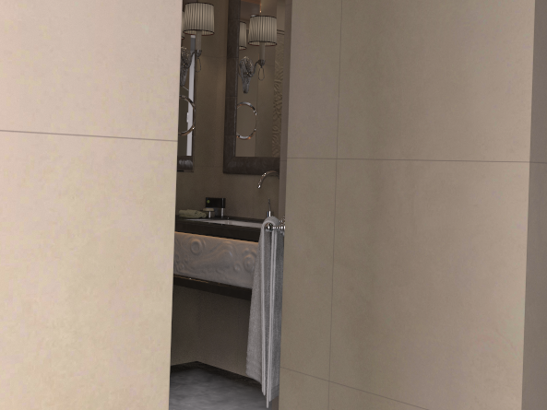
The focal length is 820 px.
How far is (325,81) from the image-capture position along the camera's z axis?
2.36 meters

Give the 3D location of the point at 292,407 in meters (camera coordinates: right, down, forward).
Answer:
(0.06, 0.60, 2.46)

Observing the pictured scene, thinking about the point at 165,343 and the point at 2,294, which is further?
the point at 165,343

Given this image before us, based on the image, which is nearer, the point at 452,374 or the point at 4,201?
the point at 4,201

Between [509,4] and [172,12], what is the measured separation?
3.41ft

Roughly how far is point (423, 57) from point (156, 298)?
119cm

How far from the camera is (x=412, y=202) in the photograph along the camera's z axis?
2.13 metres

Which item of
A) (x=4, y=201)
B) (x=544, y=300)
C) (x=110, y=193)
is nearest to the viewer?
(x=4, y=201)

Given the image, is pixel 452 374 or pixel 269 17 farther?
pixel 269 17

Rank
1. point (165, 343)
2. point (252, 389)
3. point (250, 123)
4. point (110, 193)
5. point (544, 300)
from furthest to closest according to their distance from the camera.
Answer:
point (250, 123) > point (252, 389) > point (544, 300) > point (165, 343) > point (110, 193)

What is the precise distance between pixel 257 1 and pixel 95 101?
3529 mm

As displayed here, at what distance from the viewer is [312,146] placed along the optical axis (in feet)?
7.86

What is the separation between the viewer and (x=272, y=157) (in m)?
4.41

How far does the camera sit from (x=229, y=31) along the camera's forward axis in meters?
4.63

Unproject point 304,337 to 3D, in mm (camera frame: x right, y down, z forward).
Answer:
(92, 389, 2422)

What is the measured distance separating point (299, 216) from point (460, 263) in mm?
570

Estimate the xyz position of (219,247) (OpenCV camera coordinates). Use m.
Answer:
(-0.26, 0.20, 3.96)

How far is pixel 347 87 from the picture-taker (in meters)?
2.29

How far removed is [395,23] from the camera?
2.17 m

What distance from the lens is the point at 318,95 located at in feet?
7.79

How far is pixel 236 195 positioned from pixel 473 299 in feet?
9.03

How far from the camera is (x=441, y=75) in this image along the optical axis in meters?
2.06

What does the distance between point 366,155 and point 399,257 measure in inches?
11.7
